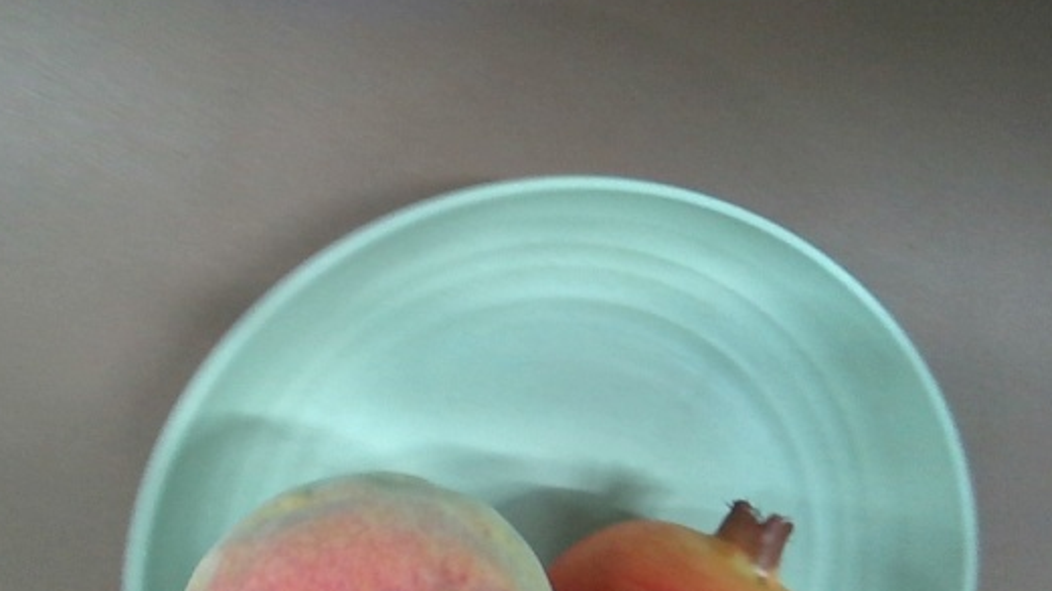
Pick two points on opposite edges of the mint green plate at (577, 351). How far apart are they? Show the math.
Physical span ≈ 21.4 cm
Edge pixels: (197, 374), (974, 523)
Span in pixels = sqrt((974 - 197)^2 + (523 - 374)^2) = 791 px
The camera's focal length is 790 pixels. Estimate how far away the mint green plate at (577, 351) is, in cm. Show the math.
Distance from the camera = focal length * physical span / span in pixels = 790 * 21.4 / 791 = 21.4 cm
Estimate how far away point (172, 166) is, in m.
0.210
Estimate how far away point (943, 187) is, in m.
0.228
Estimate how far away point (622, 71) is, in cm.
21.6
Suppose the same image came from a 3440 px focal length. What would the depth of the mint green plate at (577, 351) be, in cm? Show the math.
Distance from the camera = focal length * physical span / span in pixels = 3440 * 21.4 / 791 = 93.1 cm
